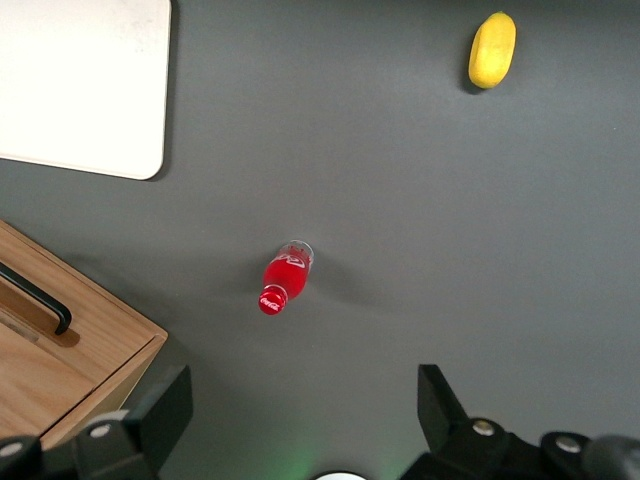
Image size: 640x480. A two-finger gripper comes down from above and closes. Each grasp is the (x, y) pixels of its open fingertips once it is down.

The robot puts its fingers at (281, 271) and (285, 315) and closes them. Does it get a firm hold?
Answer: Yes

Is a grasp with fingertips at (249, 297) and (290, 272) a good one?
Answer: Yes

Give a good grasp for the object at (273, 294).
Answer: [[255, 284], [296, 303]]

